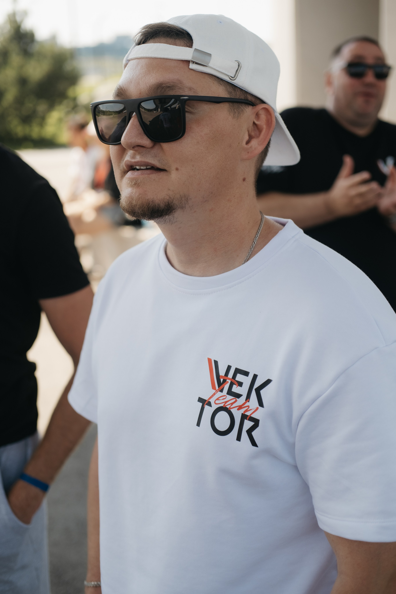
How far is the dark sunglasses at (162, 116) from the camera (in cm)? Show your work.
Edges: (92, 114), (254, 105)
Real size ≈ 18.6 cm
Size in pixels = sqrt((254 - 92)^2 + (114 - 105)^2) = 162 px
Focal length ≈ 870 px
Distance = focal length * real size / size in pixels = 870 * 18.6 / 162 = 99.9 cm
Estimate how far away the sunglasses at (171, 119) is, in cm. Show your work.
Edges: (91, 110), (253, 104)
Real size ≈ 18.6 cm
Size in pixels = sqrt((253 - 91)^2 + (110 - 104)^2) = 162 px
Distance = focal length * real size / size in pixels = 870 * 18.6 / 162 = 99.9 cm
